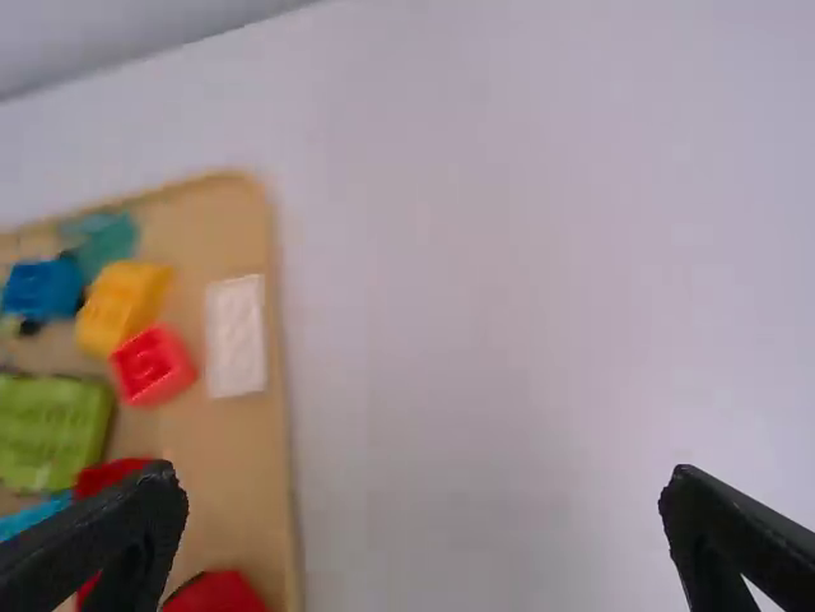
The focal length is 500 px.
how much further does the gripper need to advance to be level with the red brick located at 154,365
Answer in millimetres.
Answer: 149 millimetres
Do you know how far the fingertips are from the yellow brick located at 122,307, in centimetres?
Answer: 24.6 centimetres
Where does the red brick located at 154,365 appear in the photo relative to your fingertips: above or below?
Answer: above
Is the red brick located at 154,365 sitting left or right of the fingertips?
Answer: left
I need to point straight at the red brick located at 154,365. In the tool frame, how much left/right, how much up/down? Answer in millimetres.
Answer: left: 138 millimetres, down: 66 millimetres
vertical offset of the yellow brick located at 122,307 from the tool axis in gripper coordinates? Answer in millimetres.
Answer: down: 46 millimetres
